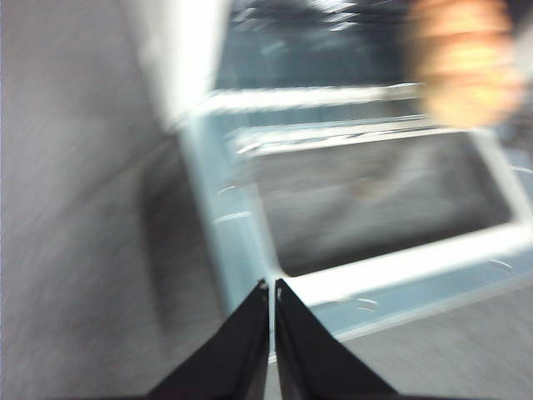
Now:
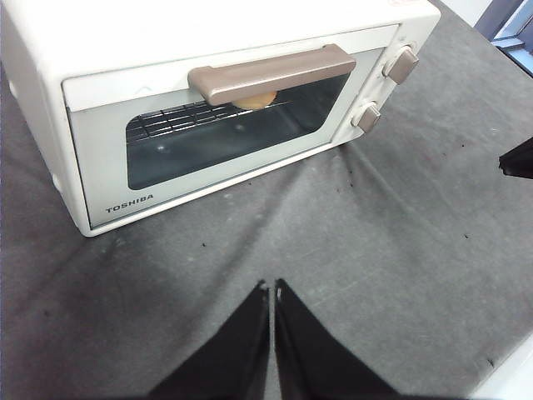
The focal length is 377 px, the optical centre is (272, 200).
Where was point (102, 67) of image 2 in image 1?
out of view
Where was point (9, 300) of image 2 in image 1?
[68, 182]
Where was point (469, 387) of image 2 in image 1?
out of view
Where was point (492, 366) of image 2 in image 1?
out of view
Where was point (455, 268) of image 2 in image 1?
out of view
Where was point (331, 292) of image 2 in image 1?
hidden
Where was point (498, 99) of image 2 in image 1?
out of view
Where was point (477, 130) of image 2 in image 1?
out of view
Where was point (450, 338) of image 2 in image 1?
out of view
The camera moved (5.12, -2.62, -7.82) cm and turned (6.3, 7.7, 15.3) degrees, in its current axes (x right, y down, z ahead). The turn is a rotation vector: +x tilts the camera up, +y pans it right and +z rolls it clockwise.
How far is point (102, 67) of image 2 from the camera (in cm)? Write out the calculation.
In image 1: out of view, so can't triangulate
Depth by eye ≈ 21.0 cm
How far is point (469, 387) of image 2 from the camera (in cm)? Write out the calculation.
In image 1: out of view, so can't triangulate
Depth by eye ≈ 37.9 cm
